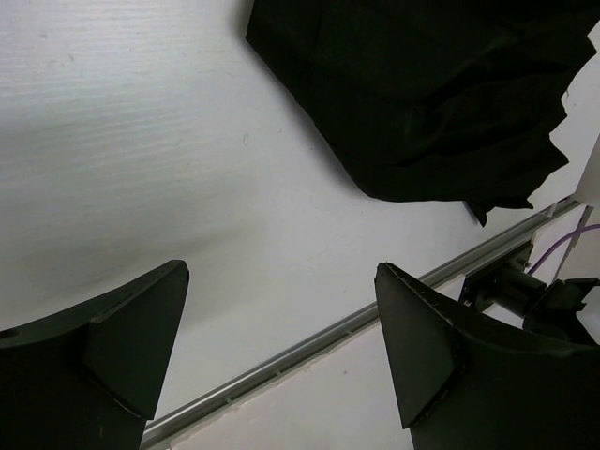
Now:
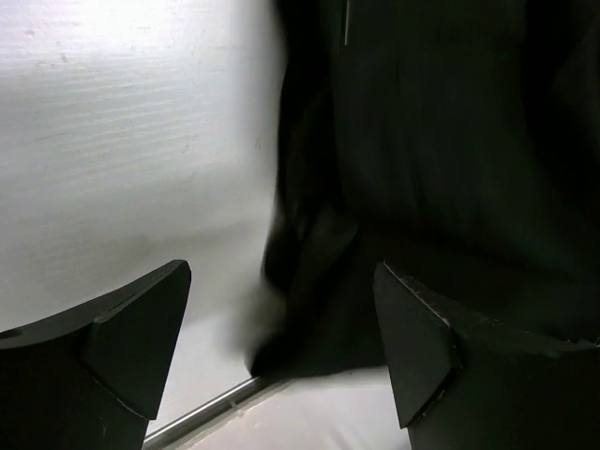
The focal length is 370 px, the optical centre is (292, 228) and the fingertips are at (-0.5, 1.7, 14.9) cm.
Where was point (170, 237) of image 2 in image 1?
[167, 237]
